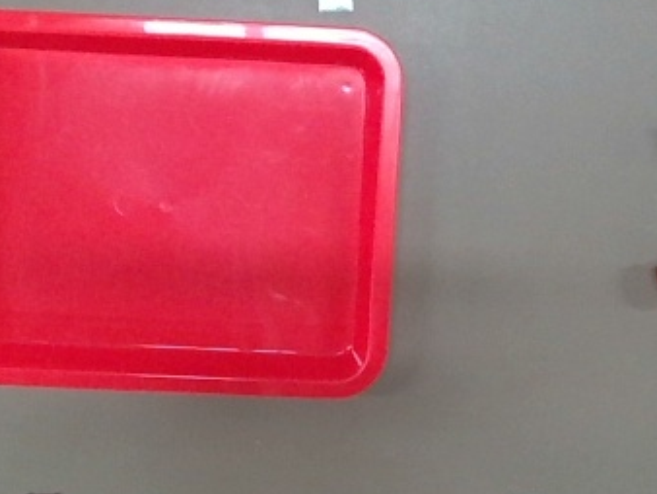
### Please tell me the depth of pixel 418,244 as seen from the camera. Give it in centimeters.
Roughly 56.9 centimeters.

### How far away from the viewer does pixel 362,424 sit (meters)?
Roughly 0.599 meters.

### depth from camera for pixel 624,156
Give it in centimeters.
Roughly 55.9 centimeters.

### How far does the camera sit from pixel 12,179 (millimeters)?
Roughly 550 millimeters.

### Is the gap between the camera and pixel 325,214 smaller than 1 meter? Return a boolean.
True

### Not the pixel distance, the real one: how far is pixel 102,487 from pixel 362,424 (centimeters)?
Roughly 21.4 centimeters.

